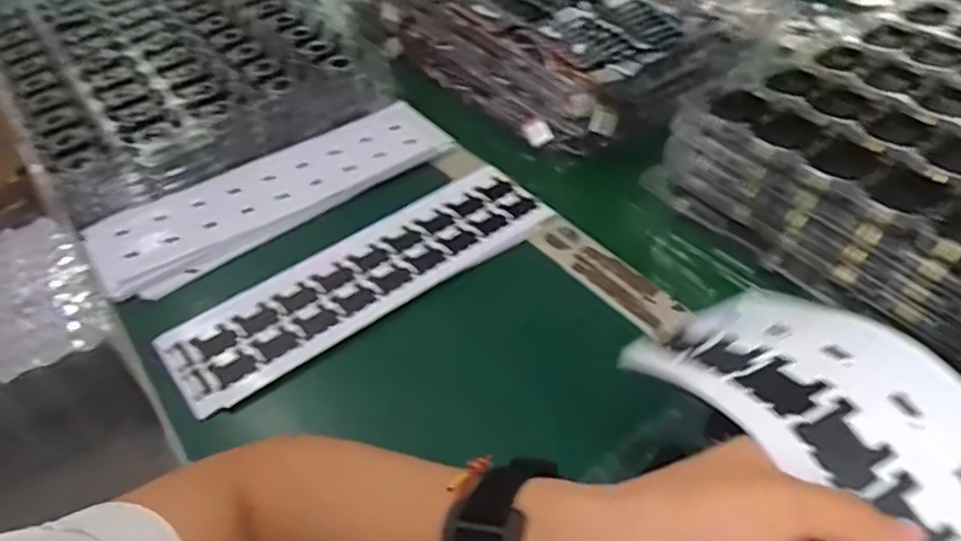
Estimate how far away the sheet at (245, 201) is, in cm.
62.9
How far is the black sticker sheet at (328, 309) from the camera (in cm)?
54.1
